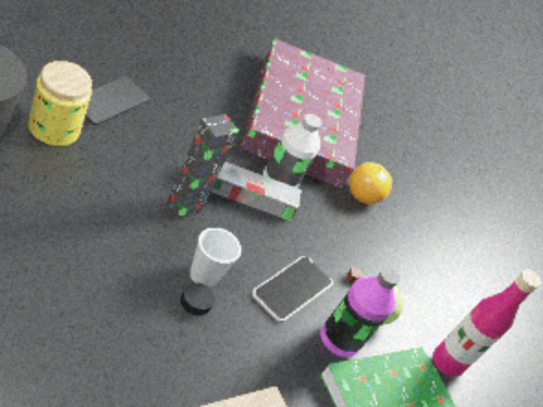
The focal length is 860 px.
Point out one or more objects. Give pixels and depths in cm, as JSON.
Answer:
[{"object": "phone", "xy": [113, 100], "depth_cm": 154.4}, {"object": "bottle", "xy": [295, 151], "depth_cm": 149.3}]

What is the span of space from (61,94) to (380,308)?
0.591 meters

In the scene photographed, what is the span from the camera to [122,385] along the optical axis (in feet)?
3.849

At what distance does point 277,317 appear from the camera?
1352 millimetres

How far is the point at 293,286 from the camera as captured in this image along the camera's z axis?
140.7 cm

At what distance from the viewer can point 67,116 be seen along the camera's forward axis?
1380mm

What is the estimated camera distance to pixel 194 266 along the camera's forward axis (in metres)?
1.330

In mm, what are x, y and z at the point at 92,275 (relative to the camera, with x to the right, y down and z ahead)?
(-269, 108, 1280)

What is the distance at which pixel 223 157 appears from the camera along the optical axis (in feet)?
4.437

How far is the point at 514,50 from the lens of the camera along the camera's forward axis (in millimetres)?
2223

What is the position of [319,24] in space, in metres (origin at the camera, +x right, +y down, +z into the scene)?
(0.104, -0.399, 1.978)

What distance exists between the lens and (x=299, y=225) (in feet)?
4.985
